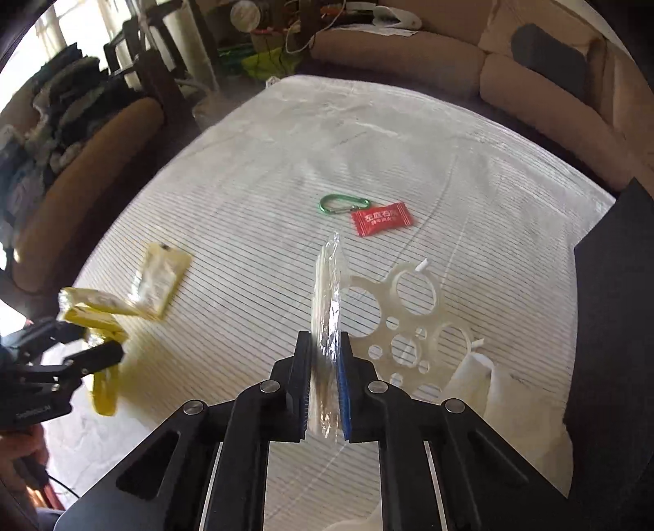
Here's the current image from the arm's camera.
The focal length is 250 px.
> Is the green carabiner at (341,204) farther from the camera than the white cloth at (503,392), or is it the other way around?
The green carabiner
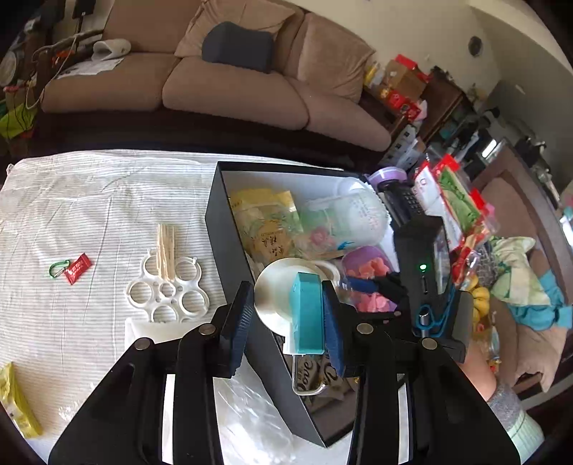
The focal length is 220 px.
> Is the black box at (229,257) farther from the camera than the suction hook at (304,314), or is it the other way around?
The black box
